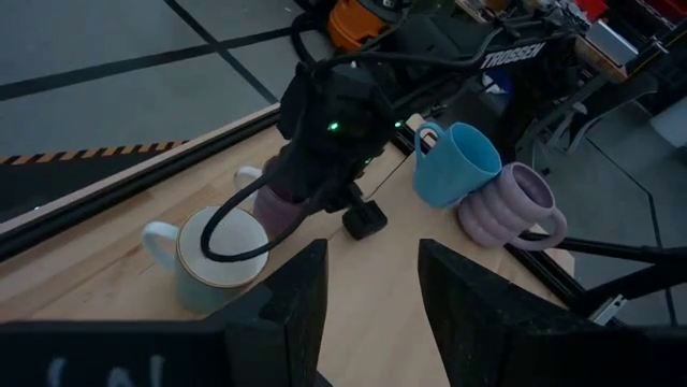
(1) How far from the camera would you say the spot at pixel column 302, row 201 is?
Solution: Approx. 0.377 meters.
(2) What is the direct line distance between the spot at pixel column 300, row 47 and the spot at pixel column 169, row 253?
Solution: Approx. 2.447 meters.
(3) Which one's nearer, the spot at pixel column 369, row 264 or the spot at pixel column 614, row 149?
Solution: The spot at pixel column 369, row 264.
